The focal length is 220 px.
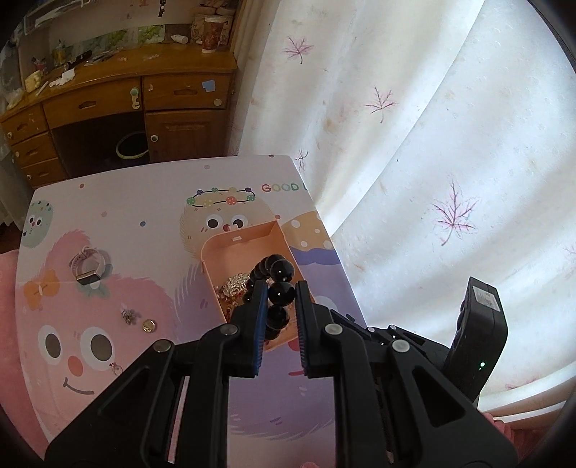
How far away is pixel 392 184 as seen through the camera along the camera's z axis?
0.265 m

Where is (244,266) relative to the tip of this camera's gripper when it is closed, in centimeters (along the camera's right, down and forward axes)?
(-6.3, 2.8, 23.2)

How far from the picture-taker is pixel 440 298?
223mm

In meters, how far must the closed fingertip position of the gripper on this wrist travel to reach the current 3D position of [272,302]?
0.012

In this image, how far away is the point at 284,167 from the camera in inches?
20.60

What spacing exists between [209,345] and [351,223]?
339mm

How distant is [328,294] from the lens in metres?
0.381

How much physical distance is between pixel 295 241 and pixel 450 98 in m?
0.348

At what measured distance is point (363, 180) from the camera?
38.1 cm

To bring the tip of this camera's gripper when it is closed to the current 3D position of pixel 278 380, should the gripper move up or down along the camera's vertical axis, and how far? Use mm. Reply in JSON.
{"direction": "down", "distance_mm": 194}

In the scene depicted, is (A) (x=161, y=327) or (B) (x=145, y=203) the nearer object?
(A) (x=161, y=327)

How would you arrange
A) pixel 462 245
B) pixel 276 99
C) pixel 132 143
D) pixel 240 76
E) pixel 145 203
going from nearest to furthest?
pixel 462 245, pixel 145 203, pixel 276 99, pixel 240 76, pixel 132 143

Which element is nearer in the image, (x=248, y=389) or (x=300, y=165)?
(x=248, y=389)

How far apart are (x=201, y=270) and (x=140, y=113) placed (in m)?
0.773

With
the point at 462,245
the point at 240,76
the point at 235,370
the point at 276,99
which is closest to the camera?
the point at 235,370

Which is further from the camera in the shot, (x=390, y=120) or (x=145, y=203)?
(x=145, y=203)

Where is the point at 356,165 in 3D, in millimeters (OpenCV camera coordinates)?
(131, -111, 369)

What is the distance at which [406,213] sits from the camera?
0.255 meters

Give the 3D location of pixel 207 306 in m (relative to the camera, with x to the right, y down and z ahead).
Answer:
(-0.114, 0.119, 0.311)

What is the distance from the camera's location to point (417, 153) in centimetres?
21.6

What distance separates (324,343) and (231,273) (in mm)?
294

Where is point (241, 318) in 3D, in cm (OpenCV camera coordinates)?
(-1.8, 3.8, 8.7)

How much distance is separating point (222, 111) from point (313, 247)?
71.4cm

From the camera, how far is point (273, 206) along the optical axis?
448 mm

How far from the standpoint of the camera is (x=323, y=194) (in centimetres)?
45.4

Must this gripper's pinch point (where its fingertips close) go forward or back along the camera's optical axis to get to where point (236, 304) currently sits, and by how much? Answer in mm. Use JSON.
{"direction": "forward", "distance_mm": 178}

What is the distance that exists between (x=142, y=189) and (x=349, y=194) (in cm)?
40.8
